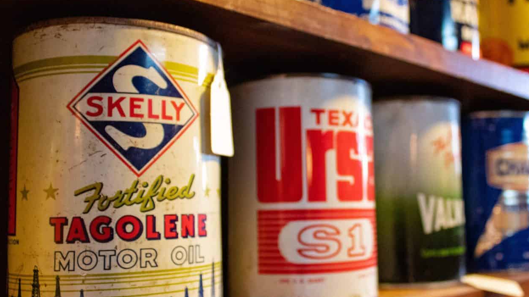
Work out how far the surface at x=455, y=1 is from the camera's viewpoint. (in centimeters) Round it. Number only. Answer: 63
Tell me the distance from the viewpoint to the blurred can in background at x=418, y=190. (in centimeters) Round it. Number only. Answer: 62
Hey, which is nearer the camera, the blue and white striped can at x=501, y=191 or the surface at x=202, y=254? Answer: surface at x=202, y=254
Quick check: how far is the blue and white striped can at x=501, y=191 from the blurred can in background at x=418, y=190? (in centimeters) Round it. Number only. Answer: 9
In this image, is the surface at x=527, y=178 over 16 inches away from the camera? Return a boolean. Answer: True
